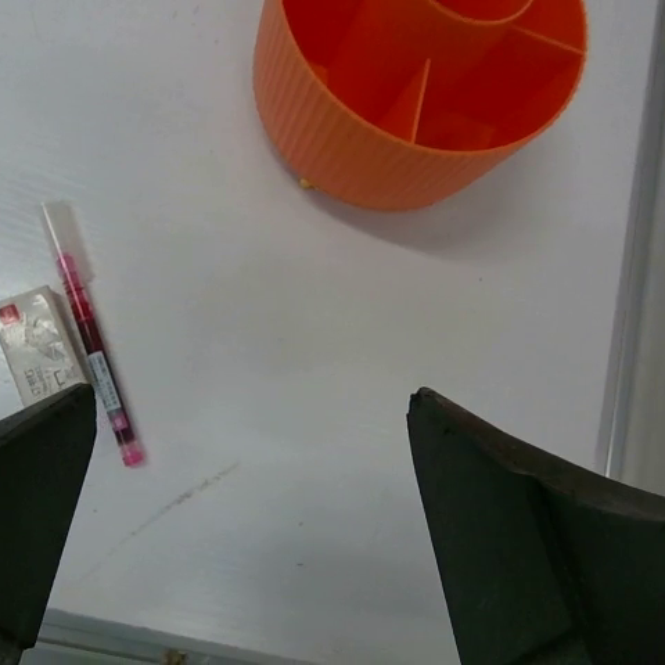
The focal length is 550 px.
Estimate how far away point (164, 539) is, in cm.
27.0
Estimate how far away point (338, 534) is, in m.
0.29
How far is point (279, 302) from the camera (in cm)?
29.9
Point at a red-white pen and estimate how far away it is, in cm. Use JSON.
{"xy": [60, 222], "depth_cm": 28.3}
